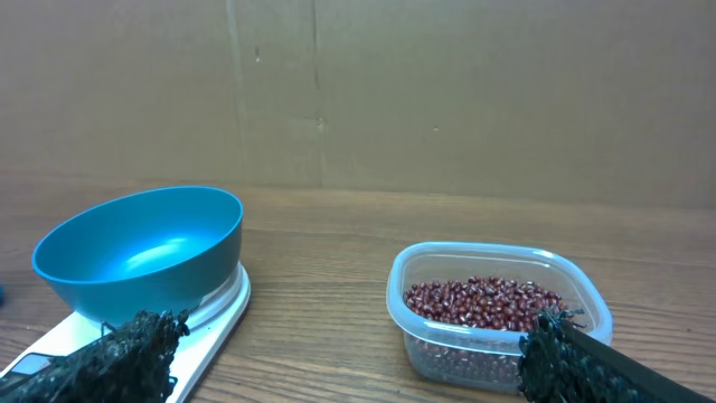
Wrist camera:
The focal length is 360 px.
end effector lateral offset to the white scale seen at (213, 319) - left 12.8 centimeters
TCP lateral offset to the blue bowl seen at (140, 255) - left 22.9 centimeters
fingertip plane to the white scale - 17.7 centimeters
